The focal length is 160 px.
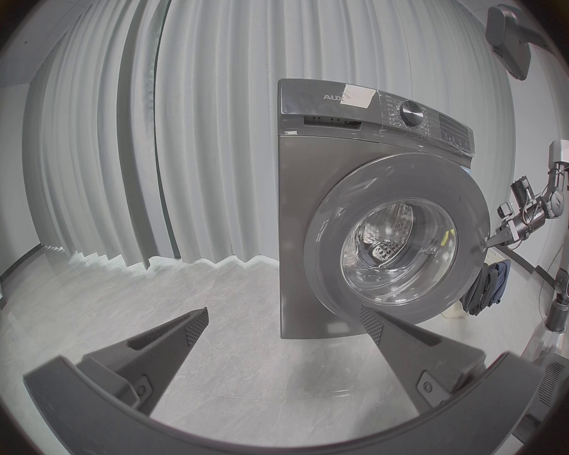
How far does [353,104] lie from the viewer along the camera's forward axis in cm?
26.4

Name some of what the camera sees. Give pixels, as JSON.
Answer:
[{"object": "dark skirting board", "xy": [18, 262]}]

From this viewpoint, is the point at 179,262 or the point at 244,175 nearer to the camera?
the point at 244,175

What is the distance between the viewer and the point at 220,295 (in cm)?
80.3

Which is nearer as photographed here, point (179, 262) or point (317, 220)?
point (317, 220)

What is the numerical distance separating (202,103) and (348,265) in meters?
1.03

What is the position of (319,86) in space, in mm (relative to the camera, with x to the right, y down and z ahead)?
(71, -279, 256)

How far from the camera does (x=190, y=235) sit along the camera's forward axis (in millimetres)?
983

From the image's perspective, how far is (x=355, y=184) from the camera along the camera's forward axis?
307mm

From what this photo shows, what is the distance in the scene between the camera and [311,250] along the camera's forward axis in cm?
37.0

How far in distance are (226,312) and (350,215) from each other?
0.71 metres

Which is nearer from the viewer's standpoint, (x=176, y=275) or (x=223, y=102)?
(x=223, y=102)

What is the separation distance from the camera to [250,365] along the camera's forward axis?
48.0 centimetres

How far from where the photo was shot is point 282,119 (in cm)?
28.3

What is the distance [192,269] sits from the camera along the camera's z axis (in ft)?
3.25

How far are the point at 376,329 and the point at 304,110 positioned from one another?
34.0 cm

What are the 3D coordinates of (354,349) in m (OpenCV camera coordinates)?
(0.284, 0.489, 0.530)

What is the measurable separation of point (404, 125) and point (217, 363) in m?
0.92
